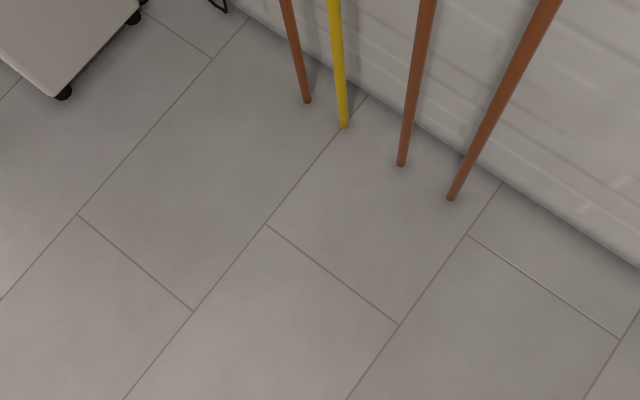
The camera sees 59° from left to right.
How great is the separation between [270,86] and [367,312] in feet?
1.551

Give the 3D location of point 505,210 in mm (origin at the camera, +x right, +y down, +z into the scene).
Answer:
(329, 19, 1000)

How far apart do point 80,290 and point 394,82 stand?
2.209 feet

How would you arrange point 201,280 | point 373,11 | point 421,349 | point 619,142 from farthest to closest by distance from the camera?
point 201,280 > point 421,349 > point 373,11 > point 619,142

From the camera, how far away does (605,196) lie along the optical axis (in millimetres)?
829

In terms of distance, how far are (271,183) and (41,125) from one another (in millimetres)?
484

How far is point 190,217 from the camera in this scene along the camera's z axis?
1.042 metres

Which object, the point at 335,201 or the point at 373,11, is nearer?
the point at 373,11

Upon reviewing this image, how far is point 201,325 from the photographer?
986mm

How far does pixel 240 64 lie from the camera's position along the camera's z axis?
112.4 centimetres

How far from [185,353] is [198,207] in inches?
10.31

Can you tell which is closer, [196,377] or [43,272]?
[196,377]

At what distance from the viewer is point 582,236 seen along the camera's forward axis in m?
0.976

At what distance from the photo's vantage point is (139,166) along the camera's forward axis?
1.079 m

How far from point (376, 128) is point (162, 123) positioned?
416 mm

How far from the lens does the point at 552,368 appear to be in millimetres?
921

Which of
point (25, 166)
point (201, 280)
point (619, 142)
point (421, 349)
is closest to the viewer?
point (619, 142)

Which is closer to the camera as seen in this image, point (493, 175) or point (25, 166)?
point (493, 175)

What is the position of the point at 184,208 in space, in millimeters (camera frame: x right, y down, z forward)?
(-252, 16, 1048)

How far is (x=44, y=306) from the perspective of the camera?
3.338 ft

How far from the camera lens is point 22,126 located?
1124mm

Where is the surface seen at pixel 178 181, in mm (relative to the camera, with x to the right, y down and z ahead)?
(-267, -35, 1064)

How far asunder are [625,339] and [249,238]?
0.657 m
